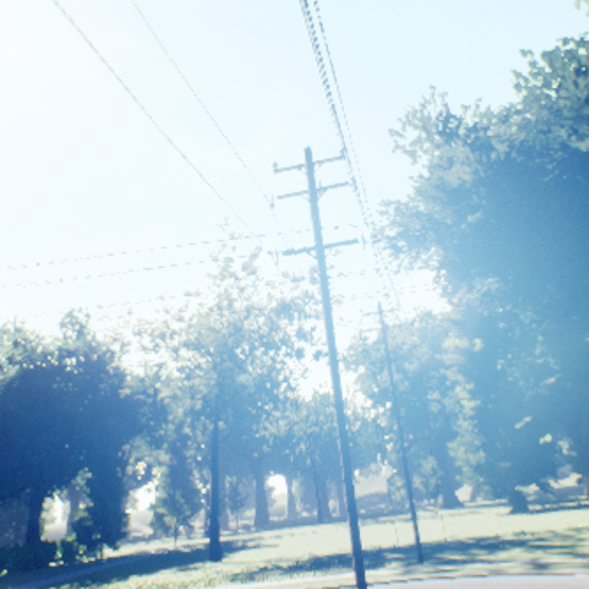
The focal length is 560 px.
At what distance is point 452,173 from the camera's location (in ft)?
137

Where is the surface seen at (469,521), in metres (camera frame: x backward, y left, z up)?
(-49.47, -15.10, -18.95)

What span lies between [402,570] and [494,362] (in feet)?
126

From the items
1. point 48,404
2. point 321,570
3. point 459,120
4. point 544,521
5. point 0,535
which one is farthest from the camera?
point 0,535

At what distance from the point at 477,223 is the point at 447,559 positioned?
2354 cm

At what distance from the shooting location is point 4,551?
57354mm

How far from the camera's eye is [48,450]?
5813 cm

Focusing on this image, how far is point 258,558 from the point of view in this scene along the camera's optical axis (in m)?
39.5

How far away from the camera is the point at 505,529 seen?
1462 inches

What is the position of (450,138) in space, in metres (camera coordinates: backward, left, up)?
(-43.82, -12.64, 12.72)

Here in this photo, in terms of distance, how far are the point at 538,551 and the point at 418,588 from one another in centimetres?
844

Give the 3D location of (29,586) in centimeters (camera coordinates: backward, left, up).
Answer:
(-4017, 1741, -1899)

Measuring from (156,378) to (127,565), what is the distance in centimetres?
2641

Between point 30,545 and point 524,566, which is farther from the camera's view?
point 30,545

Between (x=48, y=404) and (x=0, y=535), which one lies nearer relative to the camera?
(x=48, y=404)

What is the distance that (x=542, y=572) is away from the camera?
19.4 m

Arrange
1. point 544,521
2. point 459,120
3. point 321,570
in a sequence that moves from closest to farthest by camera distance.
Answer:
point 321,570 < point 544,521 < point 459,120

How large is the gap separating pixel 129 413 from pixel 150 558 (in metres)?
17.4

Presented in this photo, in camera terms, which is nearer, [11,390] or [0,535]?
[11,390]

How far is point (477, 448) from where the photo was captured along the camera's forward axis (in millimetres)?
59278

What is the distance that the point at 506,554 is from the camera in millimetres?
25351

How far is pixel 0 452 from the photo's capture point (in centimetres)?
5963

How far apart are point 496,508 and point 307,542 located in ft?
86.4
